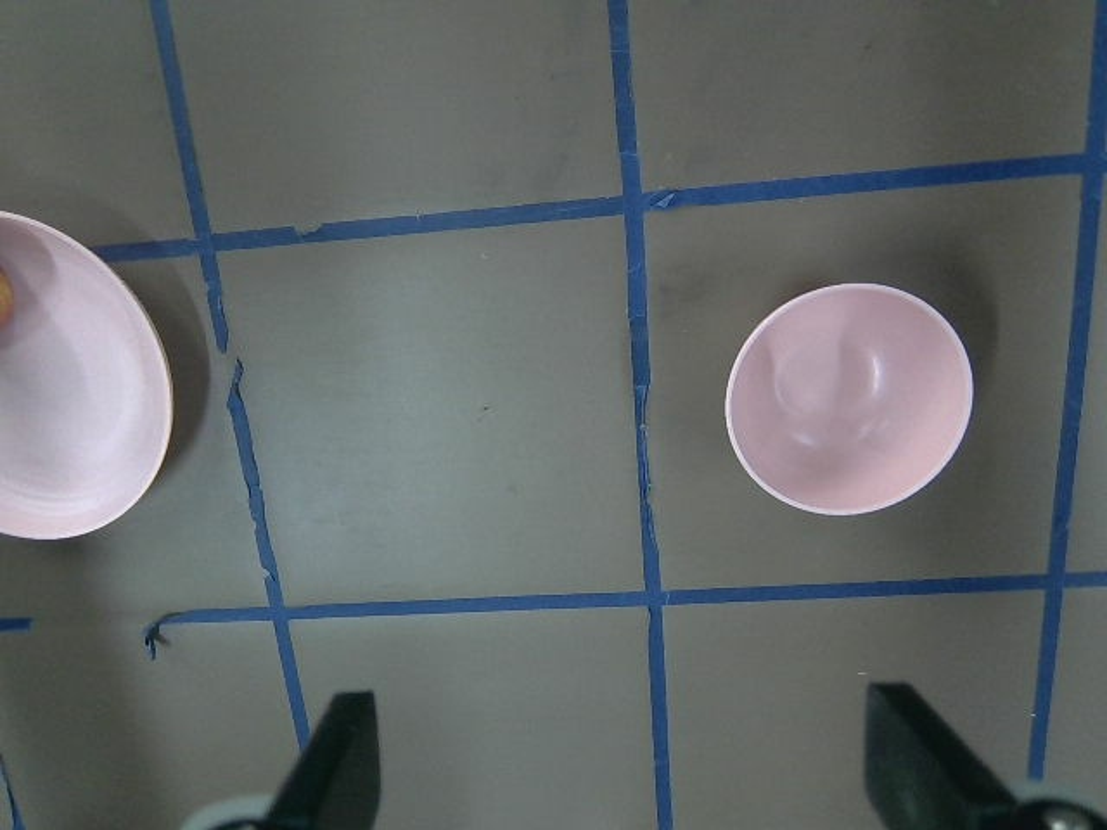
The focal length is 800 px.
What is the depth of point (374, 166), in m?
0.44
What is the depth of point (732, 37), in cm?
40.4
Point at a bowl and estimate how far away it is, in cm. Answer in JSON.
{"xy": [846, 398], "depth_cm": 44.7}
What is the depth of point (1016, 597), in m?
0.48
